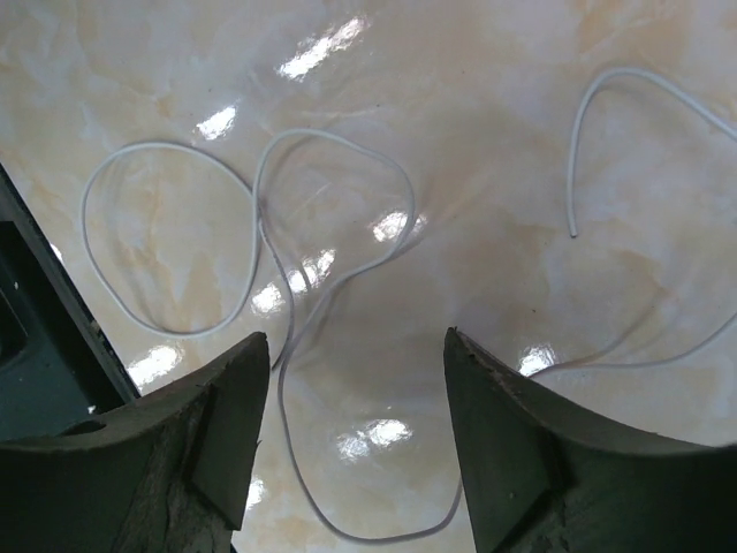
1. Find the depth of the point at column 196, row 160. Answer in a sentence.
It's about 15.6 centimetres away.
2. Of the two, the point at column 556, row 142 and the point at column 418, row 442, which one is farther back? Answer in a sentence.
The point at column 418, row 442 is further.
3. distance from camera to the point at column 435, row 159? Tell me briefly.
Maybe 14.3 centimetres.
4. What's the camera depth reading for the point at column 666, row 295? Answer in a sentence.
The depth is 13.9 centimetres.
5. How much distance separates the camera from the point at column 455, row 310? Tell me briefly.
Approximately 15.0 centimetres.
